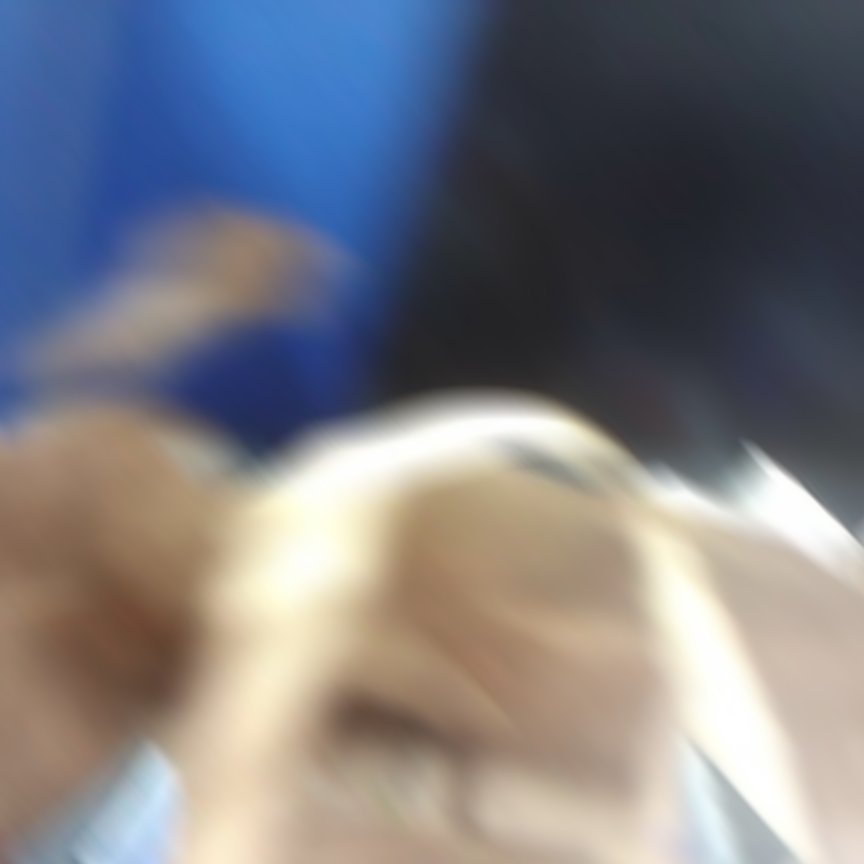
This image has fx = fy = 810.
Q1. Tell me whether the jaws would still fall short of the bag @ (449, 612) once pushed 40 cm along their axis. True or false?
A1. false

